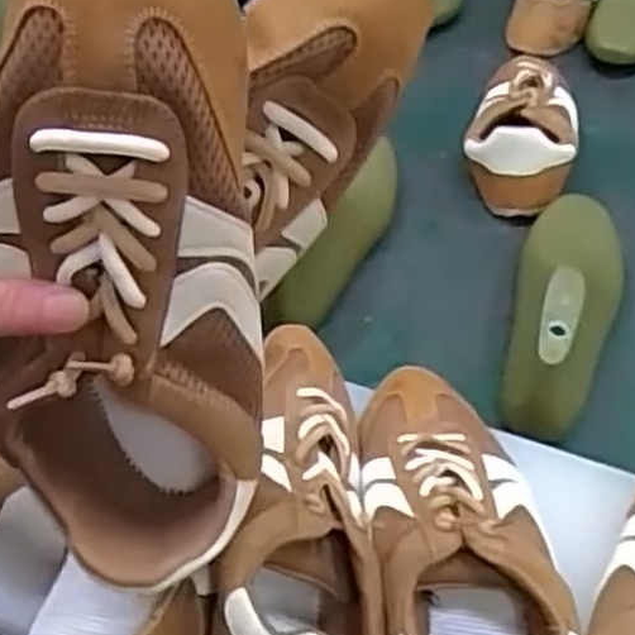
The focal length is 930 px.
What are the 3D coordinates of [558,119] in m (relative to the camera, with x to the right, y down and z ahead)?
(0.232, -0.191, 0.890)

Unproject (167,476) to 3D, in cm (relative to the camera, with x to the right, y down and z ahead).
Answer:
(-6.8, 7.2, 42.5)

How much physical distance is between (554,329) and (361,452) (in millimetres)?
180

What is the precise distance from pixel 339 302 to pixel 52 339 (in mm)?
479

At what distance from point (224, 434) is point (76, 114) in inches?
5.23

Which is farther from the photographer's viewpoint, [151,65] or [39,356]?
[39,356]

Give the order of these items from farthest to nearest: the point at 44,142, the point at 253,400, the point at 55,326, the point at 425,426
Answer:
the point at 425,426 → the point at 253,400 → the point at 55,326 → the point at 44,142

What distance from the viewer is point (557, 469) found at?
641 mm

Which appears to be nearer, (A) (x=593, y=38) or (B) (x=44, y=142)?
(B) (x=44, y=142)

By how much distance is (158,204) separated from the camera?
0.999 feet

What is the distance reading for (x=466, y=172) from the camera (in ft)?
3.013

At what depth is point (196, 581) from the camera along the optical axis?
507mm

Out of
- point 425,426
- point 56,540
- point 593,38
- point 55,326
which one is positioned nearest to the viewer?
point 55,326

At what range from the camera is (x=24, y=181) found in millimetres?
300

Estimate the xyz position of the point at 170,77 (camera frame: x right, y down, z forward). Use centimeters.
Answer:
(-4.7, -7.6, 29.1)

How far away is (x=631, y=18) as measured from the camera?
1.086 metres

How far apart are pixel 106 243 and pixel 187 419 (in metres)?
0.076

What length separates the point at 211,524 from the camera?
1.214 ft

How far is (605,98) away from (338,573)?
0.710m

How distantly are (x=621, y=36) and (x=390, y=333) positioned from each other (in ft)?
1.762

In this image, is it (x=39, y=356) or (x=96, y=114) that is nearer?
(x=96, y=114)

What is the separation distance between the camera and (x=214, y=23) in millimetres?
288

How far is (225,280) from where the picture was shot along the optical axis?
326 mm
